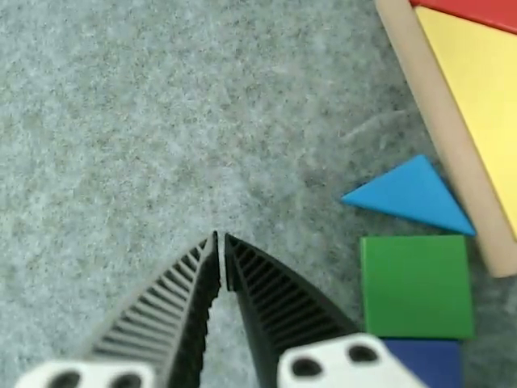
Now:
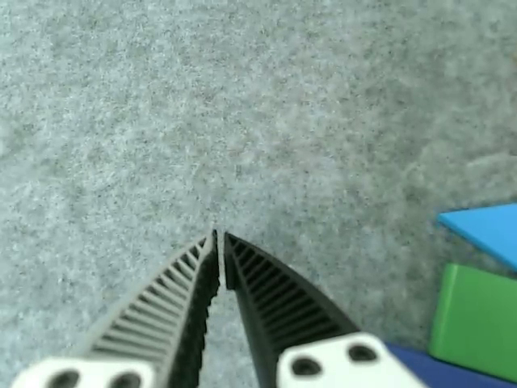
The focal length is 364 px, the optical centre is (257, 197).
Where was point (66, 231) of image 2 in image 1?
[10, 311]
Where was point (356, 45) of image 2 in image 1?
[224, 49]
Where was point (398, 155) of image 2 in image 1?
[290, 144]
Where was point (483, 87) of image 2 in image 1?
[353, 51]
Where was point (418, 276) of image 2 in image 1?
[338, 258]
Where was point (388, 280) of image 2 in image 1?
[313, 270]
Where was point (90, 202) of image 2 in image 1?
[22, 277]
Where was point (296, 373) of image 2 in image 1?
on the gripper
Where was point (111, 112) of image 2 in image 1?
[20, 185]
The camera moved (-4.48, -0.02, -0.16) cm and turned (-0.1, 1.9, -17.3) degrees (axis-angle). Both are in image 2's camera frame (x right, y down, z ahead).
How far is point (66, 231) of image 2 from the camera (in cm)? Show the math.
In image 1: (10, 311)
Lens distortion: small
Without the rotation = (10, 311) rotated by (0.1, -1.9, 17.3) degrees = (-31, 231)
Shift in x = -31 - 66 = -97 px
Pixels from centre = -31 - 257 = -288 px
Depth = (focal length * move right - pixels from centre * move ahead) / shift = (364 * (-4.48) - (-288) * (-0.16)) / (-97) = (-1630.72 - 46.08) / (-97) = -1676.8 / (-97) = 17.3 cm
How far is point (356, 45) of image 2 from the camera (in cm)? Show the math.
In image 1: (224, 49)
Lens distortion: small
Without the rotation = (224, 49) rotated by (0.1, -1.9, 17.3) degrees = (258, 43)
Shift in x = 258 - 356 = -98 px
Pixels from centre = 258 - 257 = 1 px
Depth = (focal length * move right - pixels from centre * move ahead) / shift = (364 * (-4.48) - 1 * (-0.16)) / (-98) = (-1630.72 - (-0.16)) / (-98) = -1630.56 / (-98) = 16.6 cm
